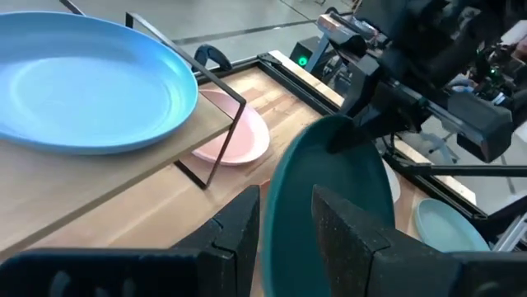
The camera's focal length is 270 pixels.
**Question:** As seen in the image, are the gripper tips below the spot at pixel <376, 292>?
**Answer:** No

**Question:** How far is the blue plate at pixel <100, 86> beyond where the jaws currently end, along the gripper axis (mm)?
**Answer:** About 166 mm

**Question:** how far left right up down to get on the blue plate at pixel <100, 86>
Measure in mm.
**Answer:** Left by 171 mm, up by 26 mm

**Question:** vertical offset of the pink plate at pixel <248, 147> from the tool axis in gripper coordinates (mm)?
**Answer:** Down by 119 mm

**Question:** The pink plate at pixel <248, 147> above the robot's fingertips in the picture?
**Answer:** Yes

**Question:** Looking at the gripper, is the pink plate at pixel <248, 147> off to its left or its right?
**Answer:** Left

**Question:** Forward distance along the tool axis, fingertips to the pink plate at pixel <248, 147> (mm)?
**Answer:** About 405 mm

